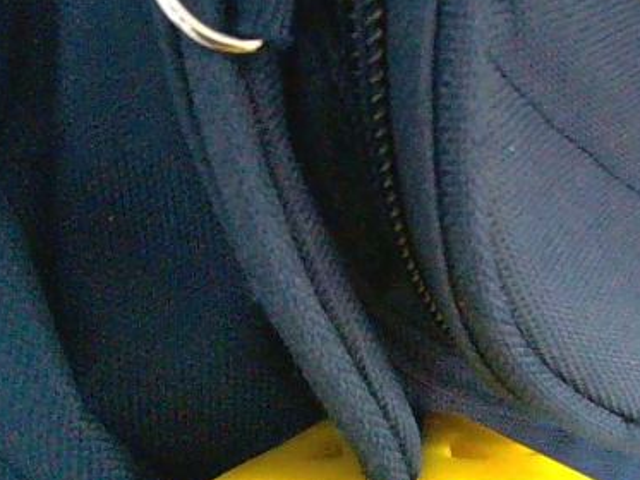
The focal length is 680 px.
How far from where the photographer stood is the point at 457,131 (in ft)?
0.210

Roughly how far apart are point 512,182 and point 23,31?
0.199ft

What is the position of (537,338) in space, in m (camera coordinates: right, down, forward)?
(0.026, 0.012, 0.078)

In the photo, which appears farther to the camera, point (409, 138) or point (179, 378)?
point (179, 378)

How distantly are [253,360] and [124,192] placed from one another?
27mm

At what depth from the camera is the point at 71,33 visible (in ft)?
0.258

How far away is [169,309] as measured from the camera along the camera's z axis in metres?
0.089

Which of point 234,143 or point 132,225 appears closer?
point 234,143

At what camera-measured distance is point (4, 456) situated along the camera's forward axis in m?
0.088

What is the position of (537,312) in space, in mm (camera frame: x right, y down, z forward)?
(26, 9, 78)

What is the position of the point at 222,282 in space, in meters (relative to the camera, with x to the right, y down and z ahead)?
(-0.012, 0.005, 0.086)

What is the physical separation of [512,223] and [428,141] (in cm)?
1.7

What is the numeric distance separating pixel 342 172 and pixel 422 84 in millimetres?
14

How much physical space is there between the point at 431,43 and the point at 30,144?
0.053m

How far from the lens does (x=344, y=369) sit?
68 mm

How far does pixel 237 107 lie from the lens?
0.062m

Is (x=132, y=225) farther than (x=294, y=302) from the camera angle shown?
Yes

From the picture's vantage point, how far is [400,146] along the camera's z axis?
0.215 ft

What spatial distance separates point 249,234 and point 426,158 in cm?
1.8

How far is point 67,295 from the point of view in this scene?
0.091 meters

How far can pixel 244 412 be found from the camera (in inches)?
3.63
